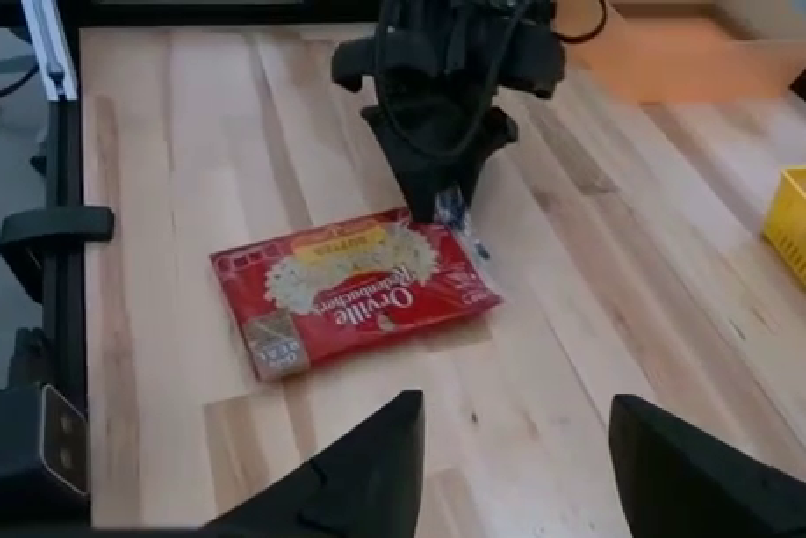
Question: Tell me the distance between the camera and the packet. (Unit: cm) A rough figure will do.
Answer: 36

Question: How long is the packet, as best you can tell (cm)? A rough figure will do.
Answer: 15

